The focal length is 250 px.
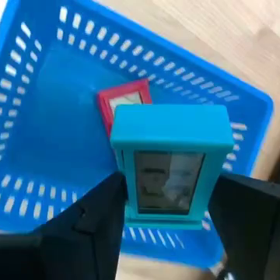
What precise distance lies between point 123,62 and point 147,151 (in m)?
0.101

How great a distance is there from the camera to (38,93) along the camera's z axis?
0.537 ft

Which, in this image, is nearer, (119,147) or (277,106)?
(119,147)

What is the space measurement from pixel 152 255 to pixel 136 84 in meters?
0.106

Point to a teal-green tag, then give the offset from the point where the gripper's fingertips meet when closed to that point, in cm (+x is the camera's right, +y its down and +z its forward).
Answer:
(170, 148), offset (-0.4, -1.6, -3.6)

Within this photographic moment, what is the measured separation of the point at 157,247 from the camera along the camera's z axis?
14.6cm

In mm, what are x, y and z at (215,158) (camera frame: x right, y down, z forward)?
(23, 6, 77)

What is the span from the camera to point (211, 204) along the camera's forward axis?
0.317 ft

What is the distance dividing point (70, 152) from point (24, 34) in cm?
8.0

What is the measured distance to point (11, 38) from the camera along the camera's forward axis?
4.38 inches

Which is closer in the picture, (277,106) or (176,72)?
(176,72)

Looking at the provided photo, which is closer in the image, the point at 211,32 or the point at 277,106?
the point at 211,32

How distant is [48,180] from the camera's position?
0.565 feet

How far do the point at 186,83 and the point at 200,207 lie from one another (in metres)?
0.088

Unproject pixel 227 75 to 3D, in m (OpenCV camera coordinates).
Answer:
(0.050, -0.037, 0.142)

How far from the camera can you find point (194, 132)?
0.073 m

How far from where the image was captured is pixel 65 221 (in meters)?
0.063

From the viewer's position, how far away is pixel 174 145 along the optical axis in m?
0.072

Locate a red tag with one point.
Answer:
(123,99)
